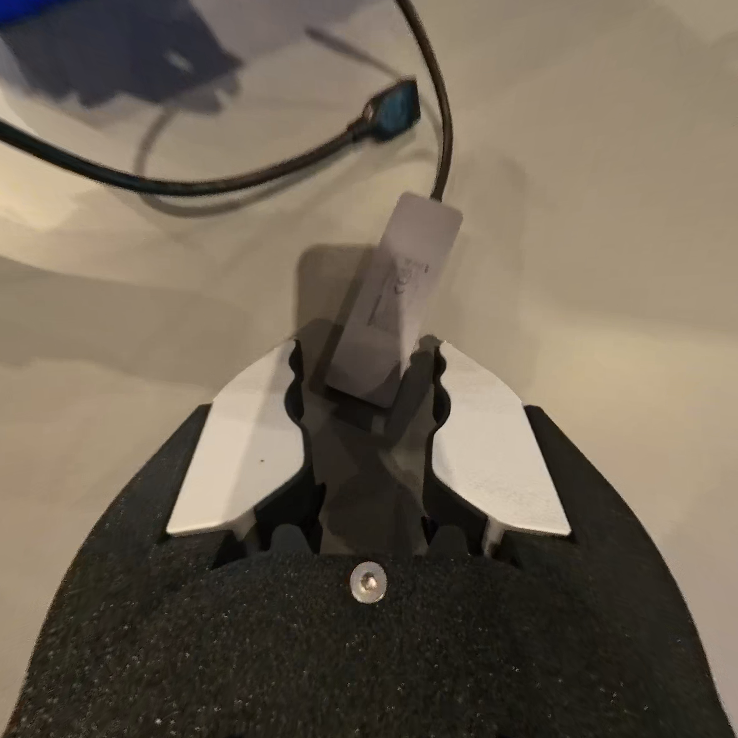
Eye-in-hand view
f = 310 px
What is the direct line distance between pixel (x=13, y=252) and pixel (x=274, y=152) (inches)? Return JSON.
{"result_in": 5.2}

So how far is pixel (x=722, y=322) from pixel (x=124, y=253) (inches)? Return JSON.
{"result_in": 11.8}

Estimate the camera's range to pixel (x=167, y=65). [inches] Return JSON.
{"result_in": 6.6}

